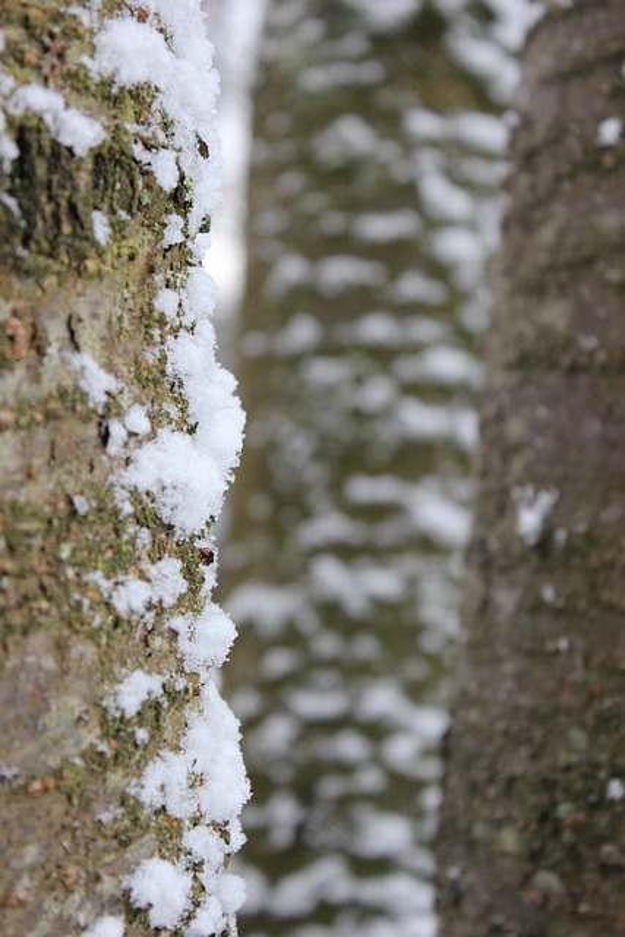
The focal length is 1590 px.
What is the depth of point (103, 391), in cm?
43.4
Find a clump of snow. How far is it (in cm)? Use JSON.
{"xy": [204, 639], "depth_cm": 46.3}
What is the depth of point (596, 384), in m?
0.671
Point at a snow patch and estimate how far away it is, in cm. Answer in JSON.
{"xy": [533, 511], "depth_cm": 68.1}
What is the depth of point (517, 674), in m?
0.672
